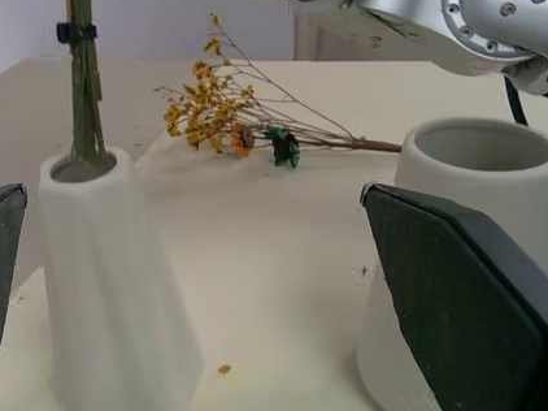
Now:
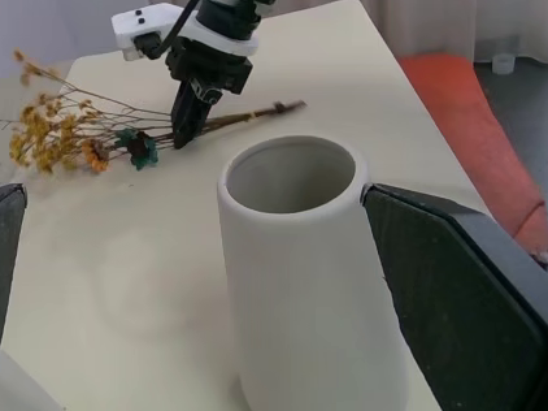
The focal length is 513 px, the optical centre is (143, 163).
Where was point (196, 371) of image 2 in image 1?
[310, 339]
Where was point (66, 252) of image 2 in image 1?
[199, 215]
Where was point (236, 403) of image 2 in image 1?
[347, 375]
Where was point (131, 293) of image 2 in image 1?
[257, 262]
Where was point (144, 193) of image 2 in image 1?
[282, 185]
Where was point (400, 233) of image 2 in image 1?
on the gripper
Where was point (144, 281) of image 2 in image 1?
[271, 255]
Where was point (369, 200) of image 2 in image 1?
on the gripper
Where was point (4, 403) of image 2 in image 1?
[158, 283]
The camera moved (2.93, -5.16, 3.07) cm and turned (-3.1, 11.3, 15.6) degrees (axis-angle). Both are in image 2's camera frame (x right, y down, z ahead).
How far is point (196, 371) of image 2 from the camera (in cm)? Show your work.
Match in image 1: (310, 339)
Lens distortion: small
Corrected for the turn = (310, 339) rotated by (3.1, -11.3, -15.6) degrees = (237, 266)
Parallax in y = 266 - 371 = -105 px
Pixels from centre = 266 - 163 = 103 px
Depth = (focal length * move down - pixels from centre * move ahead) / parallax = (513 * (-5.16) - 103 * 3.07) / (-105) = (-2647.08 - 316.21) / (-105) = -2963.29 / (-105) = 28.2 cm
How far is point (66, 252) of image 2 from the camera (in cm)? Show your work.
Match in image 1: (199, 215)
Lens distortion: small
Corrected for the turn = (199, 215) rotated by (3.1, -11.3, -15.6) degrees = (107, 184)
Parallax in y = 184 - 252 = -68 px
Pixels from centre = 184 - 163 = 21 px
Depth = (focal length * move down - pixels from centre * move ahead) / parallax = (513 * (-5.16) - 21 * 3.07) / (-68) = (-2647.08 - 64.47) / (-68) = -2711.55 / (-68) = 39.9 cm
